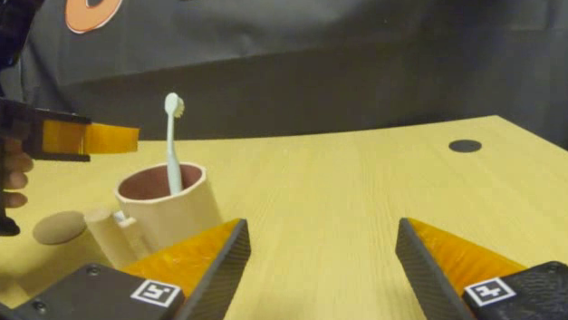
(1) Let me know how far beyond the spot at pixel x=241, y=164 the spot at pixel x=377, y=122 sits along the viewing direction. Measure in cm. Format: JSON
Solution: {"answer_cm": 8.9}
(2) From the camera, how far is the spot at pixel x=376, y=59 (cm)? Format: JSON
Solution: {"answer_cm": 51.9}
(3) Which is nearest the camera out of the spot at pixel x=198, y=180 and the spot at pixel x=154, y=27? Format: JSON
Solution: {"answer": "spot at pixel x=198, y=180"}
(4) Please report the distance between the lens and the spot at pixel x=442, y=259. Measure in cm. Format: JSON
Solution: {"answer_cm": 10.4}
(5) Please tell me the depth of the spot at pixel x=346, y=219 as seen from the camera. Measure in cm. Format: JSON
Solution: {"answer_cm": 28.5}
